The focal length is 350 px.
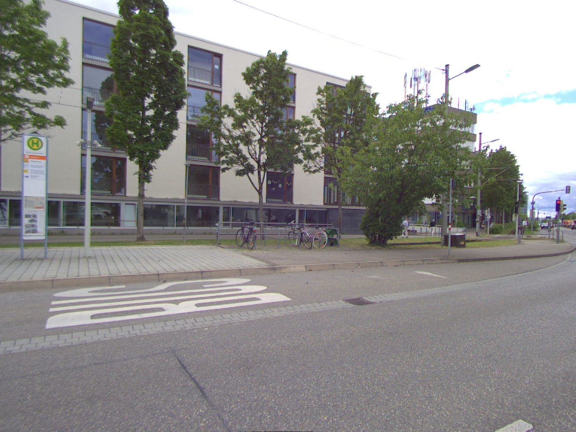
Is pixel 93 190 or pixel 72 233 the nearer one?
pixel 72 233

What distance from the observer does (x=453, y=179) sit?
15.2 meters

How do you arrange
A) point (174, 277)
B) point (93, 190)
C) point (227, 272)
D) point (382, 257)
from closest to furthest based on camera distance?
point (174, 277), point (227, 272), point (382, 257), point (93, 190)

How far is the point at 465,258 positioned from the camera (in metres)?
13.8

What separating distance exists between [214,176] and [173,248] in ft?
57.1

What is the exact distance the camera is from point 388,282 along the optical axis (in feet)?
28.1

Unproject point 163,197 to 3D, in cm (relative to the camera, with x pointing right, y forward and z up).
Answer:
(-813, 2310, 116)

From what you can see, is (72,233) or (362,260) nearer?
(362,260)

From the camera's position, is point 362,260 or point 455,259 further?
point 455,259

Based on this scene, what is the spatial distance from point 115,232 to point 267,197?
12.0 m

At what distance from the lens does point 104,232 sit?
2094cm

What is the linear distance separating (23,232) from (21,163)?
5.46ft

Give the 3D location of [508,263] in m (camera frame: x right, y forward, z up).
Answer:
(8.06, 13.05, -1.66)

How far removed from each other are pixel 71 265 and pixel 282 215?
162 ft

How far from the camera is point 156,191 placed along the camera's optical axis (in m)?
24.1

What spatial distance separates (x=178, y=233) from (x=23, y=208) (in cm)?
1298

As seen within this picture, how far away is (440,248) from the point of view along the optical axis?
16.2m

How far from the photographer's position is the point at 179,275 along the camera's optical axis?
26.6 feet

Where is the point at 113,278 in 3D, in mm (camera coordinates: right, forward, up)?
(-3664, 7404, -1269)

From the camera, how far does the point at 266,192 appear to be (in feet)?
105

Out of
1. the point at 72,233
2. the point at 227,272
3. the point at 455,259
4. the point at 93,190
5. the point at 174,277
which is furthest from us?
the point at 93,190

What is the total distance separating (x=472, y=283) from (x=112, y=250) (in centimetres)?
1016

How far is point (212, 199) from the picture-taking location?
24.9m
